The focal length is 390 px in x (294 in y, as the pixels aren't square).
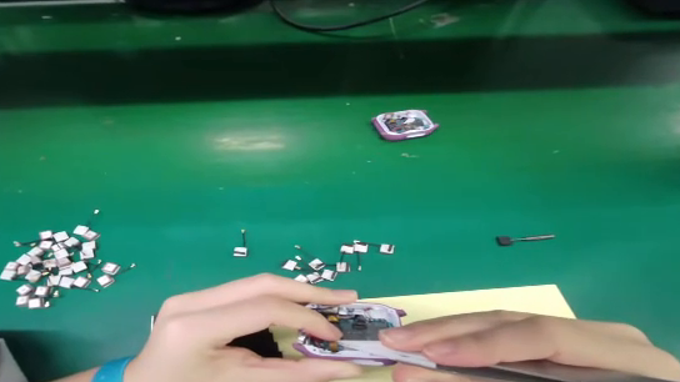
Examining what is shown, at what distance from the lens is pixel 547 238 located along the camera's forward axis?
12.18 inches

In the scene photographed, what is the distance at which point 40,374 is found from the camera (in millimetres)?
179

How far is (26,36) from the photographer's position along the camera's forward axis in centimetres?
56.9

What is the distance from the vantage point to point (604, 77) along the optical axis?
0.853 m

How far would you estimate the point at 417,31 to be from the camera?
1.676ft

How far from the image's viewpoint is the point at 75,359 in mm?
189

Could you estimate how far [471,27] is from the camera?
549 millimetres

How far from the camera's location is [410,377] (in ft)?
0.465

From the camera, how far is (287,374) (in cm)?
14.7
